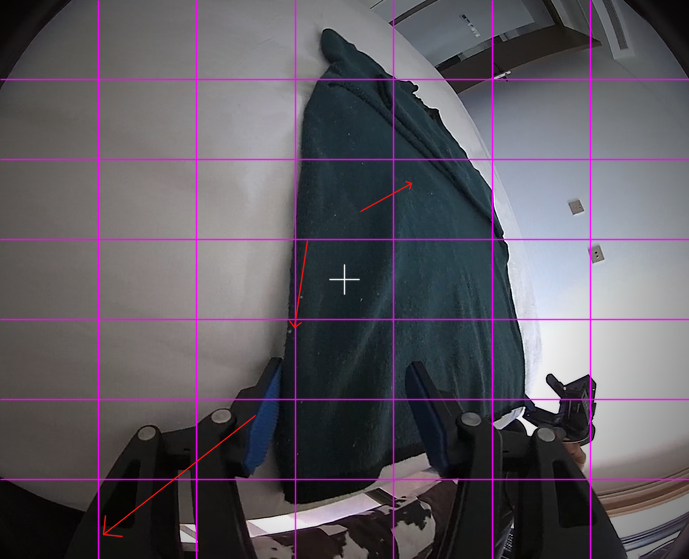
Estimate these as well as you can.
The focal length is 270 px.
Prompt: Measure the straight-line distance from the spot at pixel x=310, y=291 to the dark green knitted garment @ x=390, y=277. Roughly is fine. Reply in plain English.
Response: The actual distance between the spot at pixel x=310, y=291 and the dark green knitted garment @ x=390, y=277 is close to 62 millimetres.

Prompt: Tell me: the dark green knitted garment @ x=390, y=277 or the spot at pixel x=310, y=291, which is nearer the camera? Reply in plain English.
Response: For the dark green knitted garment @ x=390, y=277 versus the spot at pixel x=310, y=291, closer to the camera is the spot at pixel x=310, y=291.

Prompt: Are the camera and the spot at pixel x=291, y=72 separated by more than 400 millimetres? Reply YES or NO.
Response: NO

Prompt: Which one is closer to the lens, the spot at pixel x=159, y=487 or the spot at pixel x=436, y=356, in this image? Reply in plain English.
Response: The spot at pixel x=159, y=487 and the spot at pixel x=436, y=356 differ in depth, and the closer of them is the spot at pixel x=159, y=487.

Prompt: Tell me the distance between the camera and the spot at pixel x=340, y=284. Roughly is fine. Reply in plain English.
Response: In camera coordinates, the spot at pixel x=340, y=284 has a depth of 143 millimetres.

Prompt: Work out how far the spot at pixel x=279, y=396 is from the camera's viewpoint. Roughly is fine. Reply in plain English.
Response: The camera is separated from the spot at pixel x=279, y=396 by 100 millimetres.

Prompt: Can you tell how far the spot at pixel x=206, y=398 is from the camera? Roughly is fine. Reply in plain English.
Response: Measured from the camera, the spot at pixel x=206, y=398 is 86 millimetres away.

